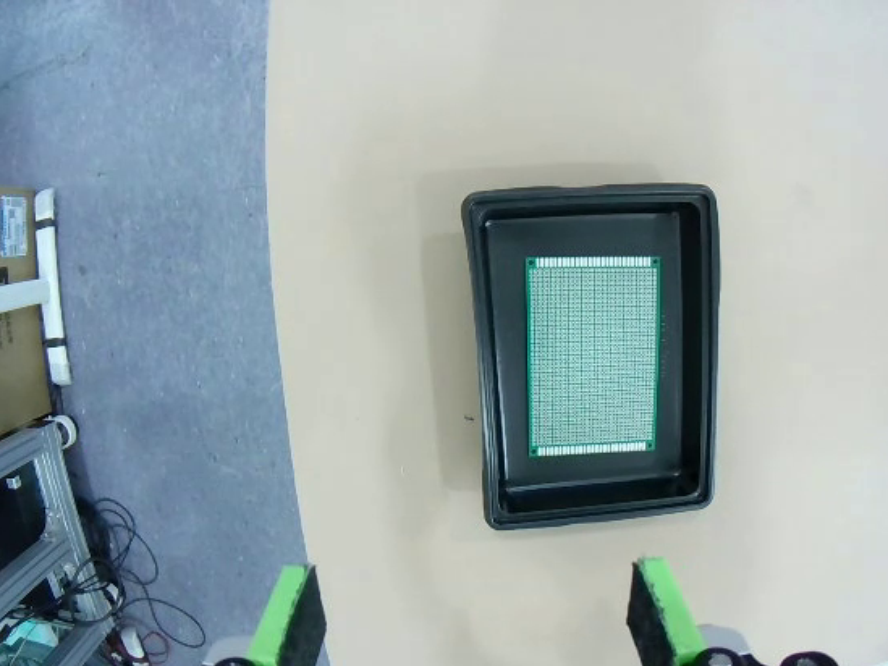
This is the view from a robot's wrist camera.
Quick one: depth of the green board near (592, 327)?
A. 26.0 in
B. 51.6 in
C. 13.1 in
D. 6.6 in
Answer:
C
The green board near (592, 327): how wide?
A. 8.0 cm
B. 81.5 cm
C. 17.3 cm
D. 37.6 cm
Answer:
A
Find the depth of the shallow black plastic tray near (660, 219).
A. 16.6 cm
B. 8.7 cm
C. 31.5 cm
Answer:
C
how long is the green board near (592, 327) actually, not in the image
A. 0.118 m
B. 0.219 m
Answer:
A
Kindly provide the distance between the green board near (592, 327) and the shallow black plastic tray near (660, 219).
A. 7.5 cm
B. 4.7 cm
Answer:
A
